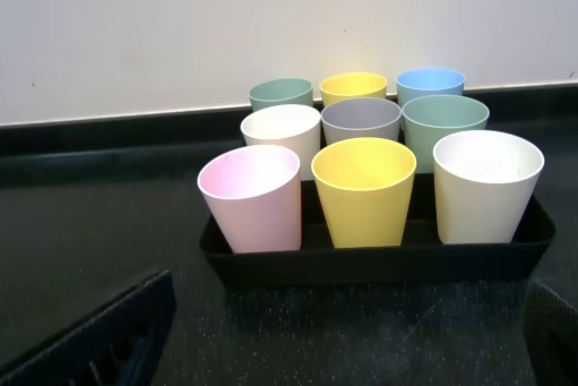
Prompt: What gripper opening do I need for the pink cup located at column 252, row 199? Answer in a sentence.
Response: Edge to edge, the pink cup located at column 252, row 199 spans 2.6 inches.

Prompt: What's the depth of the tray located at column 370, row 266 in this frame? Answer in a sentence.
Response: Measured from the camera, the tray located at column 370, row 266 is 10.8 inches away.

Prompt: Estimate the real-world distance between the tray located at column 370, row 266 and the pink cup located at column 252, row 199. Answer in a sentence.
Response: A string stretched from the tray located at column 370, row 266 to the pink cup located at column 252, row 199 would measure 4.0 inches.

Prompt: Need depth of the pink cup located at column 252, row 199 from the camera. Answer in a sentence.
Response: From the viewpoint of this photo, the pink cup located at column 252, row 199 is 9.6 inches away.

